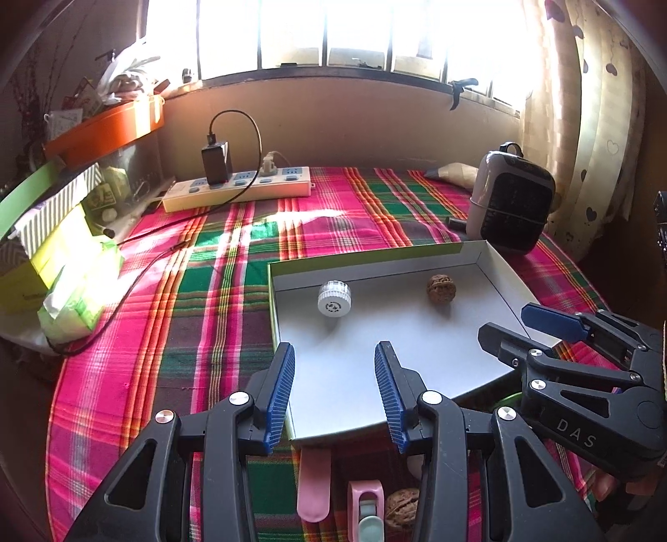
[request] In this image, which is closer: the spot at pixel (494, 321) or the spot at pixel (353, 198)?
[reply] spot at pixel (494, 321)
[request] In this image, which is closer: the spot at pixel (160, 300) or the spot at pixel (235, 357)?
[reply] spot at pixel (235, 357)
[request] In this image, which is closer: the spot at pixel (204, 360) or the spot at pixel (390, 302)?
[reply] spot at pixel (204, 360)
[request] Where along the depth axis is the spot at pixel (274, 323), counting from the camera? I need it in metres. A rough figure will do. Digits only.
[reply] 0.18
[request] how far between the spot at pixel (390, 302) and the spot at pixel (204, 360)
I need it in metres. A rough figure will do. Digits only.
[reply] 0.17
